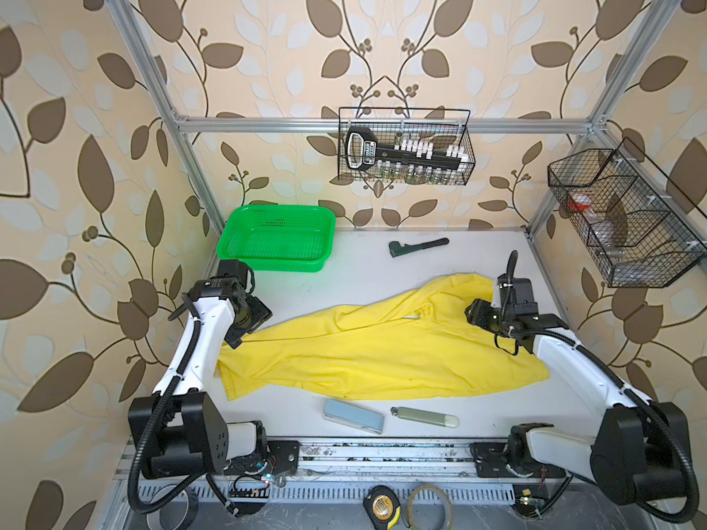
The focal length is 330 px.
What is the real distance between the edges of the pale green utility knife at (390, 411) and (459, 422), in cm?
16.9
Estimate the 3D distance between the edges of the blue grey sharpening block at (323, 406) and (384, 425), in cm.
15.2
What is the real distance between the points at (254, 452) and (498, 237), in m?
1.036
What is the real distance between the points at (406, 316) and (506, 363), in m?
0.296
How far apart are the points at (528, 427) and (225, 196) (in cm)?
111.6
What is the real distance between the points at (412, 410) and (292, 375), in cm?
32.8
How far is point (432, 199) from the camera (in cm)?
116.4
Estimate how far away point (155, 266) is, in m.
0.868
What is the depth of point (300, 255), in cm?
114.9
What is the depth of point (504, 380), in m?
0.870
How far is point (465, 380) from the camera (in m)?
0.865
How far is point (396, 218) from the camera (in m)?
1.229
